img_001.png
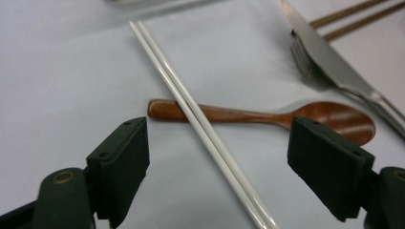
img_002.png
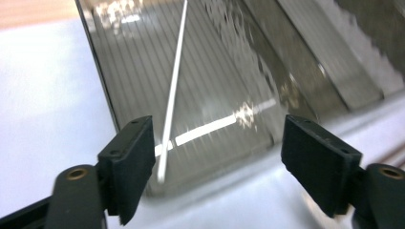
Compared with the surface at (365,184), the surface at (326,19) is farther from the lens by 261 mm.
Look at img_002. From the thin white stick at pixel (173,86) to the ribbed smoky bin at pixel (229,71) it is 75 mm.
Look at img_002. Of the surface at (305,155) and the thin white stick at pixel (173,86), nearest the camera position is the surface at (305,155).
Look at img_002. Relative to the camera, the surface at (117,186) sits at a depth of 66 mm.
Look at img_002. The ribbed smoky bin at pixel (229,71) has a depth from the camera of 264 mm.
